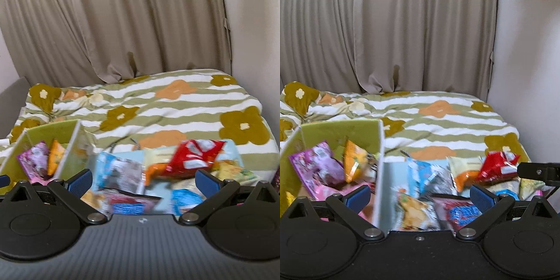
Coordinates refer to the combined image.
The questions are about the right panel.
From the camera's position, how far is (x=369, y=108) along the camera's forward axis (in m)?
1.072

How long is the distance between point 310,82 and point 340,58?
1.313 ft

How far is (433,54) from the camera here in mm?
1285

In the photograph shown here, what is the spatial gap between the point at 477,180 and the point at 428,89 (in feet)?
4.226

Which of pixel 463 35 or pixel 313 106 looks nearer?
pixel 313 106

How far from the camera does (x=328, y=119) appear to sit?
98.1 cm

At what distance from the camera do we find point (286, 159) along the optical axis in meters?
0.281

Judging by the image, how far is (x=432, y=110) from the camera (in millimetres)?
1061

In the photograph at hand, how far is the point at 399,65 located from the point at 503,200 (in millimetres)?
1326

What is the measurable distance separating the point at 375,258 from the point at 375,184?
30.7 cm

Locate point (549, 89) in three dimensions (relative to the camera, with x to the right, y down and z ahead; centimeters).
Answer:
(78.7, -32.2, 71.0)

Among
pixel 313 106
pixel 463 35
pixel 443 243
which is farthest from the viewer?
pixel 463 35

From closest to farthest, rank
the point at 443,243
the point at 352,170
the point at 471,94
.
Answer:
1. the point at 443,243
2. the point at 352,170
3. the point at 471,94

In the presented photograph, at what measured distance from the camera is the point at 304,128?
355 mm

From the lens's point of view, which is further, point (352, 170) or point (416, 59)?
point (416, 59)

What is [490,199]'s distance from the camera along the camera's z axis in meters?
0.098

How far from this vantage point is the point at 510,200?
0.081 metres

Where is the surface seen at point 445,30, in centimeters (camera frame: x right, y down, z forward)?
(21.7, -94.8, 114.3)

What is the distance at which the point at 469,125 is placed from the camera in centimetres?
95.4

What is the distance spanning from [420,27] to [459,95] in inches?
27.16

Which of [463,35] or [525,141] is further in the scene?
[463,35]

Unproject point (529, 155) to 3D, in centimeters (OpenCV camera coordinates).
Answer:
(77.0, 9.6, 94.0)

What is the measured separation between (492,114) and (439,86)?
1.992ft
